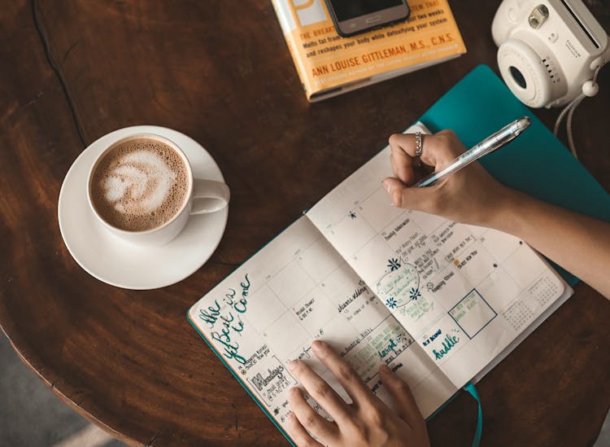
1. In terms of distance to the camera, which is greater: the open planner notebook or the silver pen? Format: JSON
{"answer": "open planner notebook"}
2. How far away from the viewer does the notebook page at x=305, y=314 sit in cm? Format: JSON
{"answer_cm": 66.3}
3. 20 centimeters of clearance, enough for the white coffee cup? Format: JSON
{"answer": true}
4. Not the length, the width: how wide is the notebook page at x=305, y=314 in cm? Format: JSON
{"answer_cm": 16.6}
5. Is the white saucer's width under 27 centimeters? Format: JSON
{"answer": true}
6. Let's figure out how wide the silver pen is. I need it in cm. Format: JSON
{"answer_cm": 1.0}
